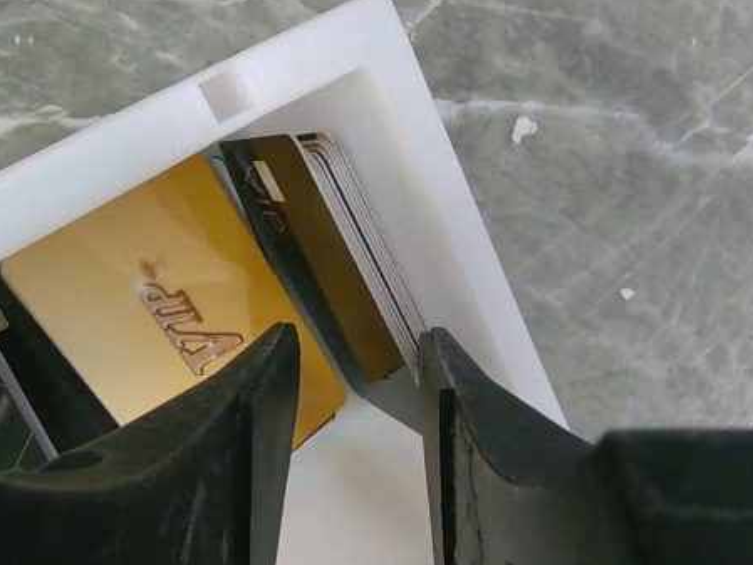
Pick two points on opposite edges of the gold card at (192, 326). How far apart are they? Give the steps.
Actual span ≈ 5.0 cm
Endpoints: (91, 388), (274, 277)
Apparent span = sqrt((274 - 91)^2 + (388 - 277)^2) = 214 px
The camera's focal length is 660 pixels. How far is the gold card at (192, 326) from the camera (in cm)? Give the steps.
Distance = focal length * actual span / apparent span = 660 * 5.0 / 214 = 15.4 cm
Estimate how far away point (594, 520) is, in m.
0.042
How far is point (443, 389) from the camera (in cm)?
10.3
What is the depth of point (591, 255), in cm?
23.5
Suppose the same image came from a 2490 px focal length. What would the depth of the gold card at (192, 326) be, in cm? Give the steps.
Distance = focal length * actual span / apparent span = 2490 * 5.0 / 214 = 58.2 cm
